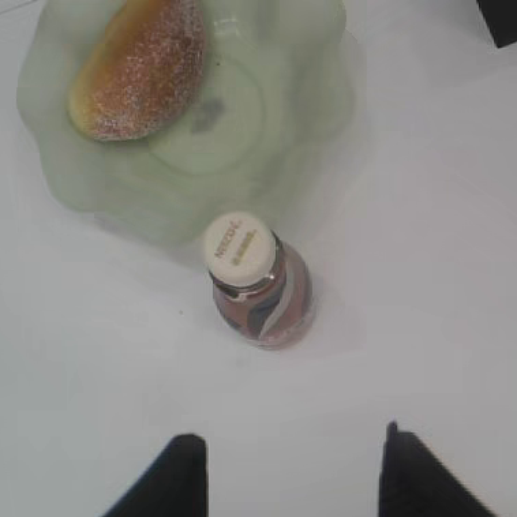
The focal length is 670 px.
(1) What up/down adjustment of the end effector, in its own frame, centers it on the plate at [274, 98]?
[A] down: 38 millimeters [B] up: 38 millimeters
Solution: B
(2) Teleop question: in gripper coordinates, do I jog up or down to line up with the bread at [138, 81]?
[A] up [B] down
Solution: A
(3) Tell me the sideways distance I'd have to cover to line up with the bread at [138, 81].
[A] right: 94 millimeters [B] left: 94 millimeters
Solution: B
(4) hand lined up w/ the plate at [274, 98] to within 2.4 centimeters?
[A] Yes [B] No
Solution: B
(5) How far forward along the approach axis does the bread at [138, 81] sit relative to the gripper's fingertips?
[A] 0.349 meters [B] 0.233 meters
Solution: A
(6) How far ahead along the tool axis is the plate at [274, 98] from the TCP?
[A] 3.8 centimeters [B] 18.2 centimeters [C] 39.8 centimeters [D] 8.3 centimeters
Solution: C
